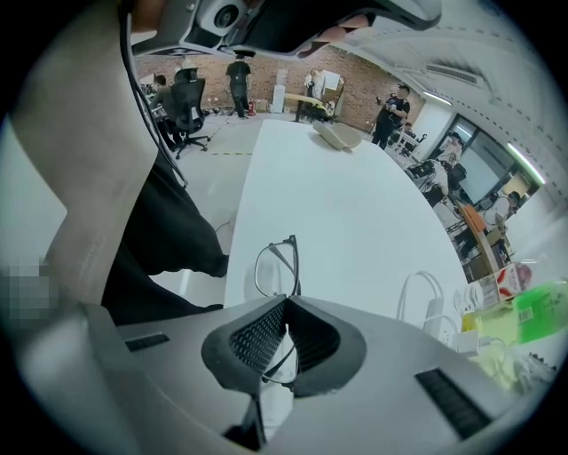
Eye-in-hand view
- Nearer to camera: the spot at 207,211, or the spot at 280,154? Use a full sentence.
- Out of the spot at 207,211 and the spot at 280,154, closest to the camera is the spot at 280,154.
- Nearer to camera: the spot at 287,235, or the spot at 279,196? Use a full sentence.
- Out of the spot at 287,235 and the spot at 279,196, closest to the camera is the spot at 287,235.
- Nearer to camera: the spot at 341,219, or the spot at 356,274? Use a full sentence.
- Out of the spot at 341,219 and the spot at 356,274, closest to the camera is the spot at 356,274.
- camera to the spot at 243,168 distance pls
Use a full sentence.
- The camera sees the spot at 243,168 at a depth of 1492 mm.
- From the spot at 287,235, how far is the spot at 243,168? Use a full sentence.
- The 3D distance between the spot at 287,235 and the spot at 243,168 comes to 1599 mm.
